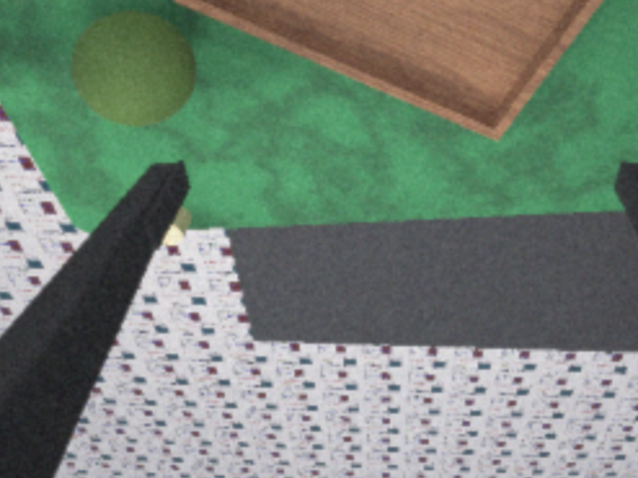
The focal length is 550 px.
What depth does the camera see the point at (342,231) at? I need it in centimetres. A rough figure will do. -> Roughly 45 centimetres
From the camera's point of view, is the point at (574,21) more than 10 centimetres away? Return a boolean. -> True
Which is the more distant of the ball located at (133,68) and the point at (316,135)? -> The point at (316,135)
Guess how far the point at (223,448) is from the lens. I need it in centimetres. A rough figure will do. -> Roughly 263 centimetres
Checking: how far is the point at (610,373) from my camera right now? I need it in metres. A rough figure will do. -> Roughly 1.94 metres
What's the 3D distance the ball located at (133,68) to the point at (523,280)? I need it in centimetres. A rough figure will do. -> Roughly 35 centimetres
